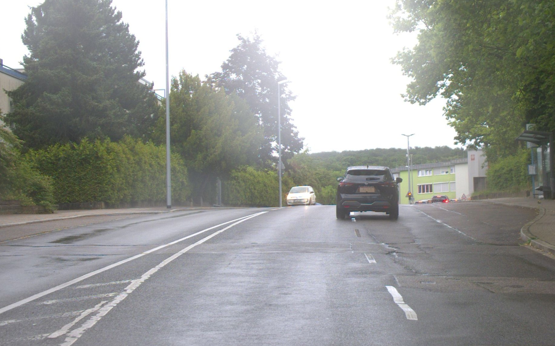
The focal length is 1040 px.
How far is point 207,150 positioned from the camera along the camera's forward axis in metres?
63.2

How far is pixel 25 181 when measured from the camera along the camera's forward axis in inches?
1427

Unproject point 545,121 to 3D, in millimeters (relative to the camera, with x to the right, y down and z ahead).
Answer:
(12841, -2444, 49713)

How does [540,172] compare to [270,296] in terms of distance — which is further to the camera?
[540,172]

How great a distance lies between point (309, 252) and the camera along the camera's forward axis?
18426 millimetres

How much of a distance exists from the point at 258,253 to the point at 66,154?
27.6 meters

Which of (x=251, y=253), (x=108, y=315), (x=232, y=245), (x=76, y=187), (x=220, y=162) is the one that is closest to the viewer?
(x=108, y=315)

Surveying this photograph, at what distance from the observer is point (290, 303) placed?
37.5ft

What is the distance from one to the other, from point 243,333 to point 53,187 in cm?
2852

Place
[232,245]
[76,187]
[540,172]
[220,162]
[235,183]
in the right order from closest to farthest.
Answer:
[232,245] < [76,187] < [540,172] < [220,162] < [235,183]

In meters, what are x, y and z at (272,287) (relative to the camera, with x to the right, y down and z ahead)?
(-0.06, 1.45, 13.21)

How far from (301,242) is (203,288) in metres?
7.74

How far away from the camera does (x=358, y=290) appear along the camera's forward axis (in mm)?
12746

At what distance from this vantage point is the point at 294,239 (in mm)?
21748

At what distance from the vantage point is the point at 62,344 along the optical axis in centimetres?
885

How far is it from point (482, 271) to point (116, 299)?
5.95 metres

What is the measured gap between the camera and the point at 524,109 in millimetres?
54648

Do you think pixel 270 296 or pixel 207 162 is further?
pixel 207 162

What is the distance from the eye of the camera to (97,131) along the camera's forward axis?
46.8 m

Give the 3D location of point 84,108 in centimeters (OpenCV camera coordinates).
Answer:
(-882, -295, 4741)

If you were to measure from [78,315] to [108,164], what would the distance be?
3425cm

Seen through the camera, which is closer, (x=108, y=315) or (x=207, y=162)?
(x=108, y=315)

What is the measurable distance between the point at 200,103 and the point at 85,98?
15.8 meters
